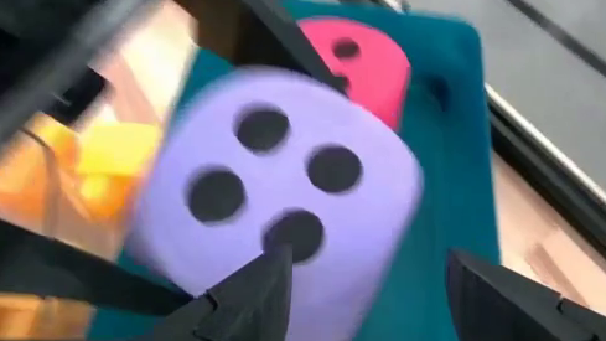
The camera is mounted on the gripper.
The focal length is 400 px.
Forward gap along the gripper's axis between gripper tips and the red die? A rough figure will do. roughly 153 mm
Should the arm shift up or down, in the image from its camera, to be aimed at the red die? up
